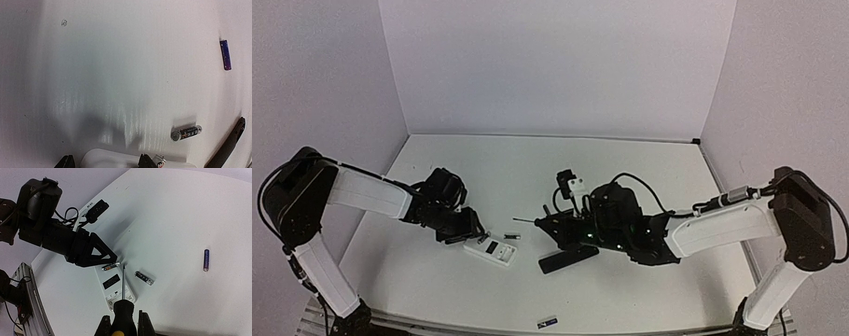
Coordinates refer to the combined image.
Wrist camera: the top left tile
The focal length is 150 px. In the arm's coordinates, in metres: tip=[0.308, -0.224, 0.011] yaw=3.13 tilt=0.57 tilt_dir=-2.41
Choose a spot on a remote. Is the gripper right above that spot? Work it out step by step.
Remote: pixel (224, 151)
Going straight down, the gripper lands at: (105, 163)
Offset right in the picture: about 0.209 m
Offset up in the picture: about -0.062 m (measured parallel to the ground, though from here the point appears above the landing spot)
Picture right, in the arm's axes = (cos(yaw), sin(yaw)) = (cos(3.13), sin(3.13)) = (-1.000, 0.012)
Picture up, in the arm's axes = (-sin(yaw), cos(yaw)) = (-0.012, -1.000)
Move = offset right * picture right + offset up * picture up = 0.209 * (-1.000, 0.012) + (-0.062) * (-0.012, -1.000) = (-0.208, 0.065) m
New position = tip + move = (0.308, -0.224) + (-0.208, 0.065) = (0.100, -0.159) m
Distance to move = sqrt((-0.208)^2 + 0.065^2) = 0.218 m
Lined up (within 0.02 m)? 0.218 >= 0.02, so no
